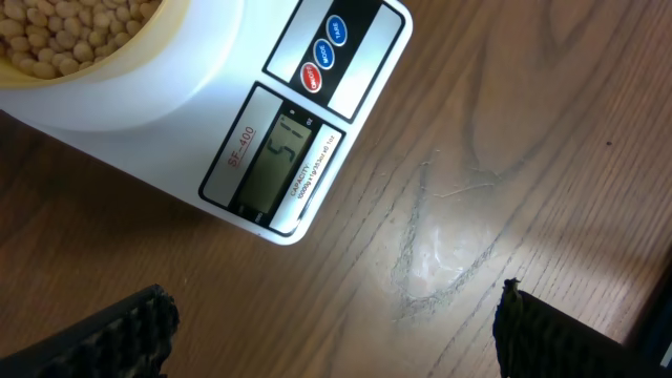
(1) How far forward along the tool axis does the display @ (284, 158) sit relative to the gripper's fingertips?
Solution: 103 millimetres
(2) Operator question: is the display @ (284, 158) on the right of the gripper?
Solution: nope
